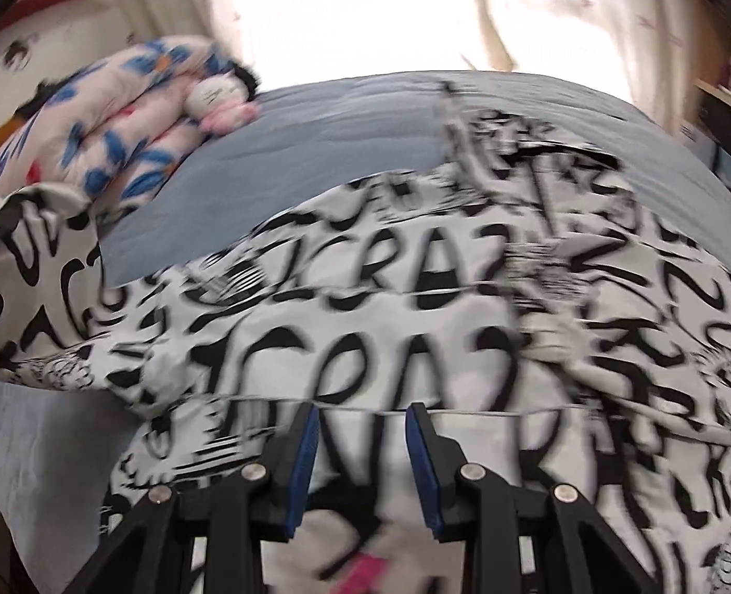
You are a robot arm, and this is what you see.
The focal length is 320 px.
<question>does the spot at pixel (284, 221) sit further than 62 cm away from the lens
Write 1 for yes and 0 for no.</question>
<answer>0</answer>
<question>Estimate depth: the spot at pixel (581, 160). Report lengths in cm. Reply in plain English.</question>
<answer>The z-distance from the camera to the spot at pixel (581, 160) is 33 cm.</answer>
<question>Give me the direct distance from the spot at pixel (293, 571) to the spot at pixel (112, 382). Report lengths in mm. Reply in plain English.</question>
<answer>Measured in 3D, the distance from the spot at pixel (293, 571) to the spot at pixel (112, 382) is 173 mm.</answer>
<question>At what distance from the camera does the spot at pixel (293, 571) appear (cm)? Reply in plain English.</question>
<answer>The spot at pixel (293, 571) appears at a camera distance of 12 cm.</answer>
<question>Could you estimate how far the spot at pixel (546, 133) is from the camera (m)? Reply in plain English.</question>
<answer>From the viewpoint of this photo, the spot at pixel (546, 133) is 0.42 m away.</answer>
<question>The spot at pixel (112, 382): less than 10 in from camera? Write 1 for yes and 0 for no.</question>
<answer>1</answer>
